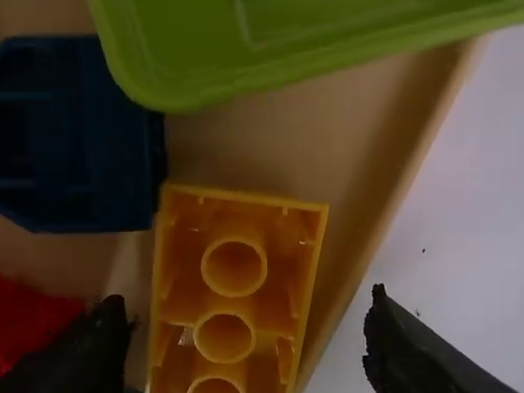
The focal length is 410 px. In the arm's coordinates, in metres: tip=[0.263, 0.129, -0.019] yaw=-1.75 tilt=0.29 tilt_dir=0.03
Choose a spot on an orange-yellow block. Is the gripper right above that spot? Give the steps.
Orange-yellow block: at (236, 278)
Going straight down, the gripper lands at: (244, 319)
Gap right in the picture ≈ -0.001 m
Gap up in the picture ≈ 0.016 m
Picture right, in the arm's axes = (cos(yaw), sin(yaw)) = (cos(-1.75), sin(-1.75)) = (-0.178, -0.984)
Picture up, in the arm's axes = (-sin(yaw), cos(yaw)) = (0.984, -0.178)
Move = gap right × picture right + gap up × picture up = -0.001 × (-0.178, -0.984) + 0.016 × (0.984, -0.178) = (0.016, -0.002) m
Goal = tip + move = (0.263, 0.129) + (0.016, -0.002) = (0.279, 0.127) m
Distance to move = √(0.016² + (-0.002)²) = 0.016 m
Lined up (within 0.02 m)? 0.016 < 0.02, so yes
